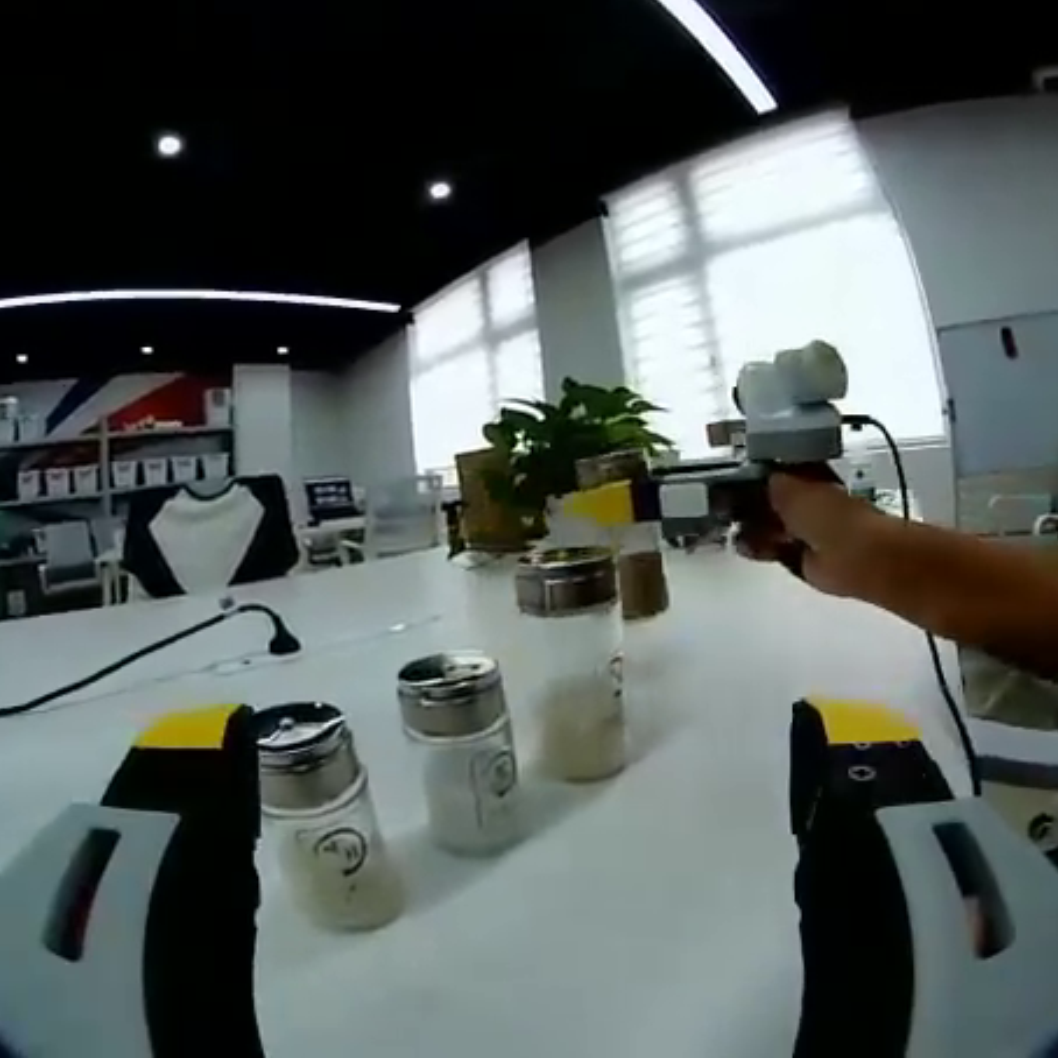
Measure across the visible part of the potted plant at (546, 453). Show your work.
Actual span ≈ 36.5 cm
Endpoints: (490, 493), (634, 394)
Apparent span = sqrt((634 - 490)^2 + (493 - 394)^2) = 175 px
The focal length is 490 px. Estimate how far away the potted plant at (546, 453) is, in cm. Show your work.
Distance = focal length * actual span / apparent span = 490 * 36.5 / 175 = 102.2 cm
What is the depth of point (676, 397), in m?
2.533
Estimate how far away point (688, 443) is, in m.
2.512
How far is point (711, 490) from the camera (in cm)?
27.8
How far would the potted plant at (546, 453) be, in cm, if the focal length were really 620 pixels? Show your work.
Distance = focal length * actual span / apparent span = 620 * 36.5 / 175 = 129.3 cm
